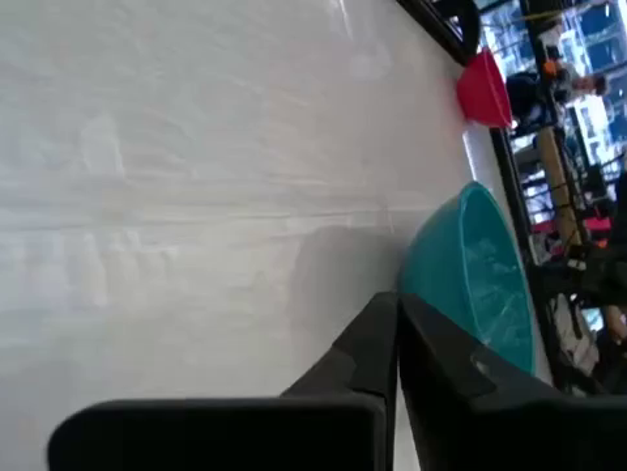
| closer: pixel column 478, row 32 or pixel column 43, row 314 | Pixel column 43, row 314. |
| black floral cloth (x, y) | Not in frame. |
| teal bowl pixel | column 483, row 283 |
